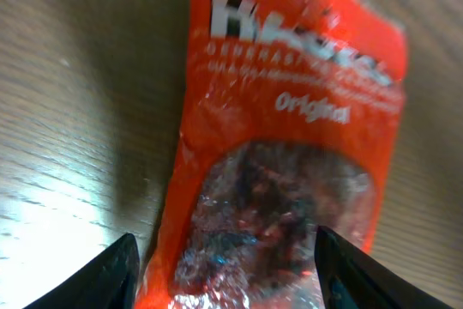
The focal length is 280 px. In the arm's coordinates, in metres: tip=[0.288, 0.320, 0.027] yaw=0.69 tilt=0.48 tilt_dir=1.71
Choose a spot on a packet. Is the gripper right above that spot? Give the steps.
Packet: at (296, 63)
Going straight down, the gripper lands at: (214, 247)
Offset right in the image ≈ 0.030 m
Offset up in the image ≈ 0.068 m
Image right, in the arm's axes = (cos(yaw), sin(yaw)) = (cos(0.69), sin(0.69)) = (0.771, 0.637)
Image up, in the arm's axes = (-sin(yaw), cos(yaw)) = (-0.637, 0.771)
Move = offset right · image right + offset up · image up = 0.030 · (0.771, 0.637) + 0.068 · (-0.637, 0.771) = (-0.020, 0.072) m
Target = tip + move = (0.288, 0.320) + (-0.020, 0.072) = (0.268, 0.392) m
Distance to move = √((-0.020)² + 0.072²) = 0.075 m
Lined up (within 0.02 m)? 0.075 ≥ 0.02, so no
